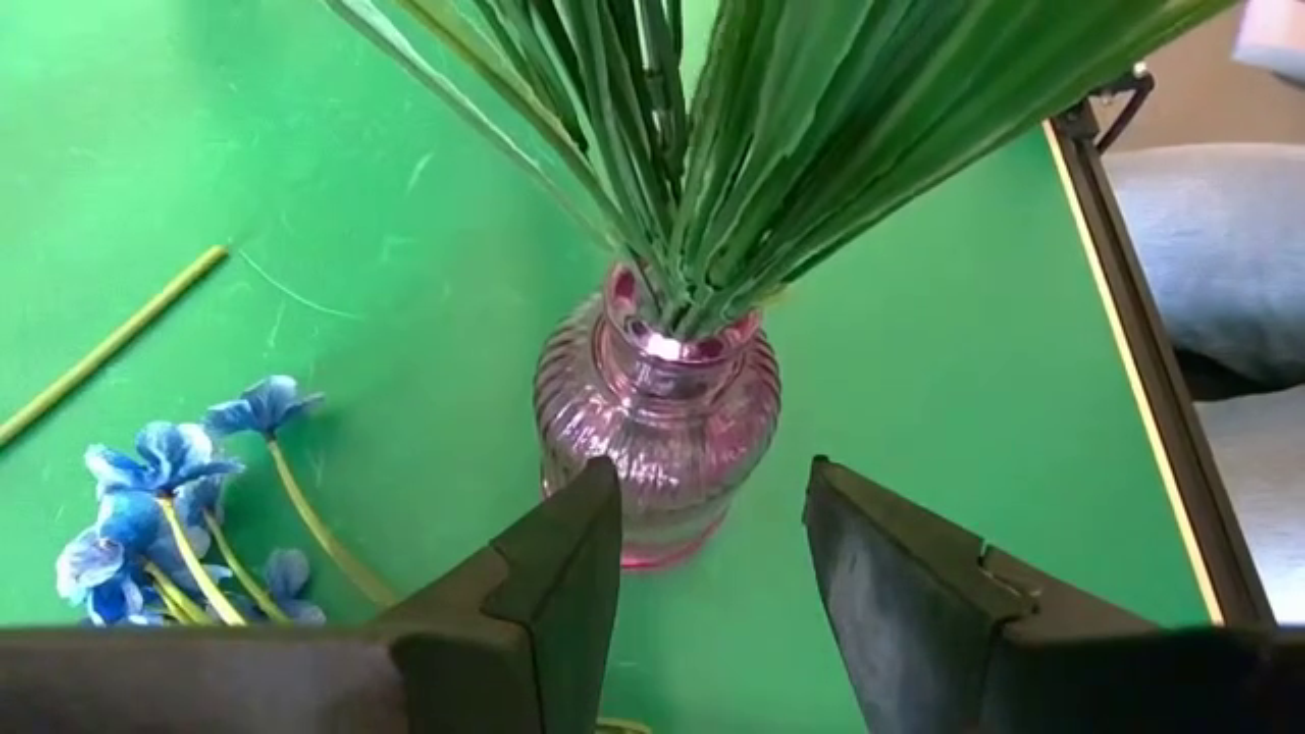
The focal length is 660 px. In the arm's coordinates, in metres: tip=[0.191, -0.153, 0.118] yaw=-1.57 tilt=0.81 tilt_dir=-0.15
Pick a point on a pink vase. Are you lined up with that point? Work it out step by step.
Pink vase: at (657, 416)
Where the gripper would land if it went straight down: (632, 589)
Error right in the picture ~ -0.007 m, ignoring height (the point only appears right of the landing spot because of the viewpoint)
Error up in the picture ~ 0.021 m
Picture right, in the arm's axes = (cos(yaw), sin(yaw)) = (cos(-1.57), sin(-1.57)) = (0.001, -1.000)
Picture up, in the arm's axes = (-sin(yaw), cos(yaw)) = (1.000, 0.001)
Move = error right * picture right + error up * picture up = -0.007 * (0.001, -1.000) + 0.021 * (1.000, 0.001) = (0.021, 0.007) m
Goal = tip + move = (0.191, -0.153) + (0.021, 0.007) = (0.212, -0.146) m
Distance to move = sqrt(0.021**2 + 0.007**2) = 0.022 m
Lined up (within 0.02 m)? 0.022 >= 0.02, so no
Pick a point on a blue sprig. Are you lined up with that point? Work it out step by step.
Blue sprig: at (166, 500)
Where the gripper would land if it went straight down: (632, 589)
Error right in the picture ~ -0.128 m
Error up in the picture ~ 0.014 m
Picture right, in the arm's axes = (cos(yaw), sin(yaw)) = (cos(-1.57), sin(-1.57)) = (0.001, -1.000)
Picture up, in the arm's axes = (-sin(yaw), cos(yaw)) = (1.000, 0.001)
Move = error right * picture right + error up * picture up = -0.128 * (0.001, -1.000) + 0.014 * (1.000, 0.001) = (0.014, 0.128) m
Goal = tip + move = (0.191, -0.153) + (0.014, 0.128) = (0.205, -0.025) m
Distance to move = sqrt(0.014**2 + 0.128**2) = 0.129 m
Lined up (within 0.02 m)? 0.129 >= 0.02, so no
